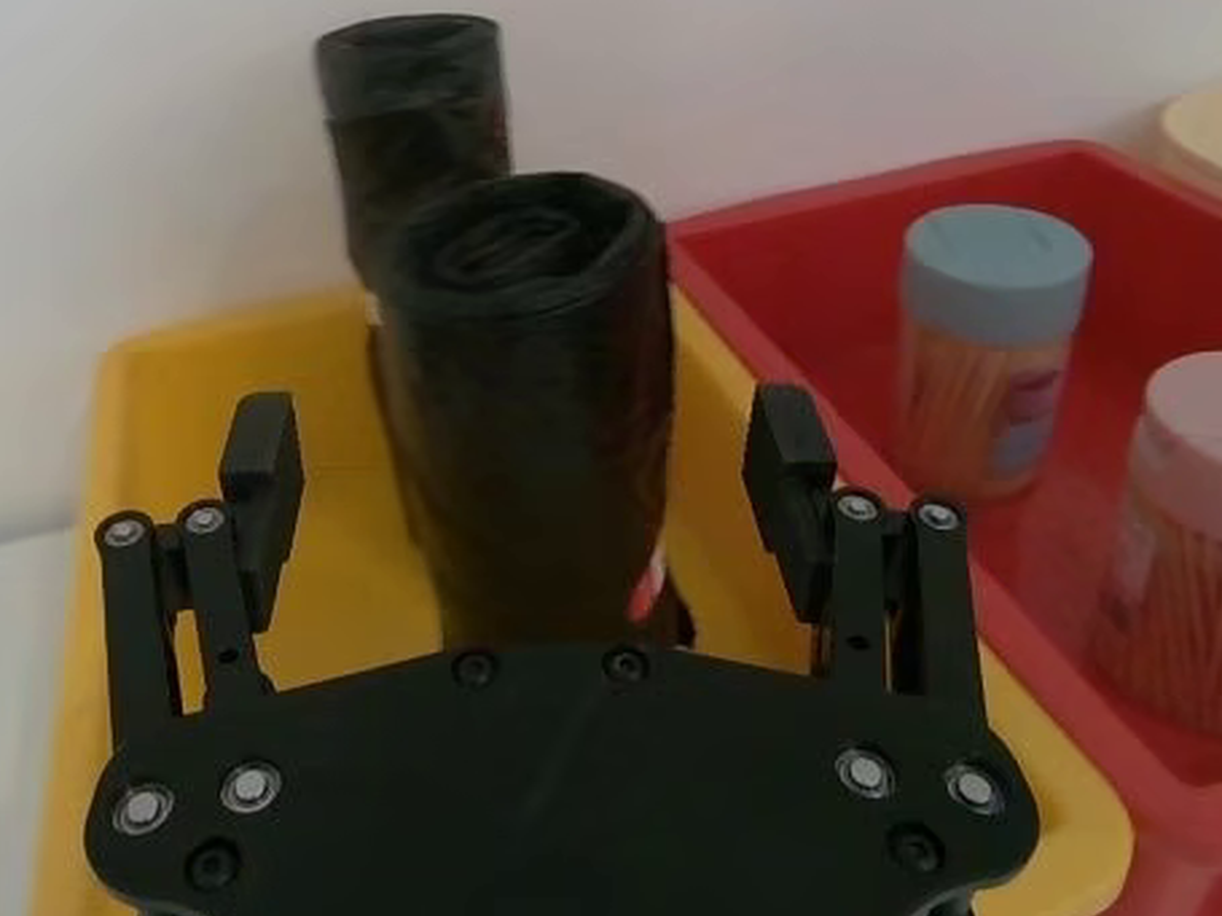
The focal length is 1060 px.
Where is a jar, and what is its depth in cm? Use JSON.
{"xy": [992, 275], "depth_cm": 30.6}
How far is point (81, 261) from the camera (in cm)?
32.6
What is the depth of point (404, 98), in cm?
26.1
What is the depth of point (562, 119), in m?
0.34
